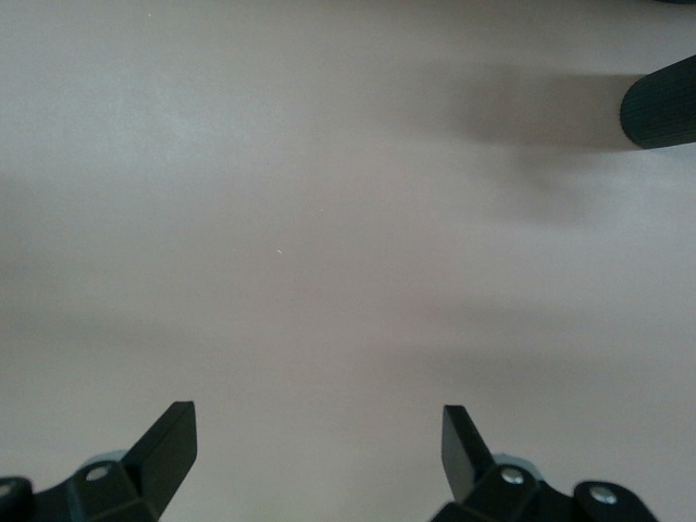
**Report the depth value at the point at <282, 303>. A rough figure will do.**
Close to 23 in.

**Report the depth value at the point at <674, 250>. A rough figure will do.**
Close to 23 in.

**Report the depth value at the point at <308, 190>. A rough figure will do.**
Close to 22 in.

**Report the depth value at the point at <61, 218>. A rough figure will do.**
Close to 22 in.

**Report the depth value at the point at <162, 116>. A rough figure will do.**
Close to 21 in.

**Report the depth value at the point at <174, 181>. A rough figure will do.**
Close to 22 in.

